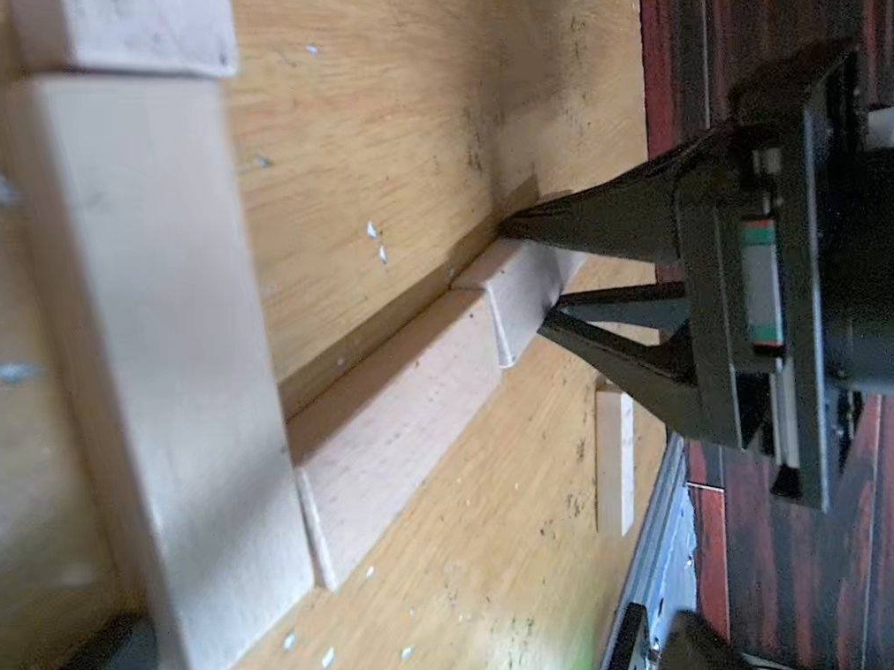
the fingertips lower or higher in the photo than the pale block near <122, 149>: Lower.
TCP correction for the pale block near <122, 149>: Left 3.8 centimeters, up 6.9 centimeters.
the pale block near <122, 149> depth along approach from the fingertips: 2.1 centimeters.
